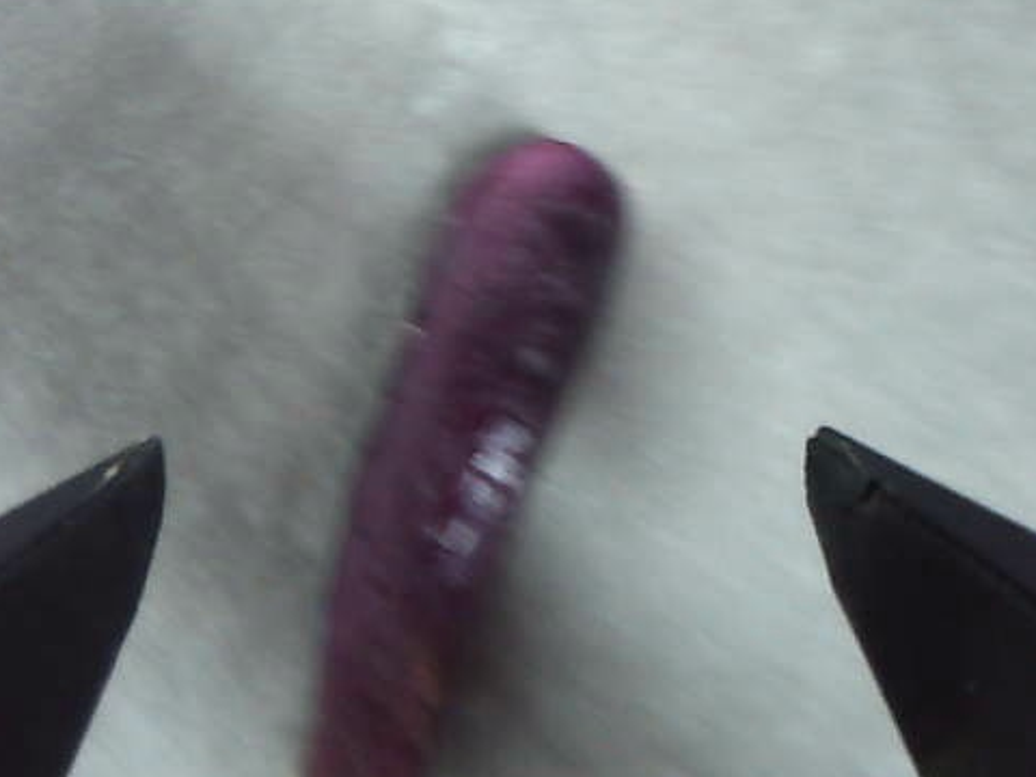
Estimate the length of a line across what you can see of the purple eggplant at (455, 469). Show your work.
Real size: about 3.5 cm
Edge pixels: (369, 439), (522, 493)
Size in the image = sqrt((522 - 369)^2 + (493 - 439)^2) = 162 px
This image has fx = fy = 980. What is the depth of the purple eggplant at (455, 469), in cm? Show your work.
Depth = focal length * real size / size in the image = 980 * 3.5 / 162 = 21.2 cm
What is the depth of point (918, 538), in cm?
10.6
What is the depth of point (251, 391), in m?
0.250
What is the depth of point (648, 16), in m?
0.260
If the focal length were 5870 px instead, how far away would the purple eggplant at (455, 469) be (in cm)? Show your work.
Depth = focal length * real size / size in the image = 5870 * 3.5 / 162 = 126.8 cm
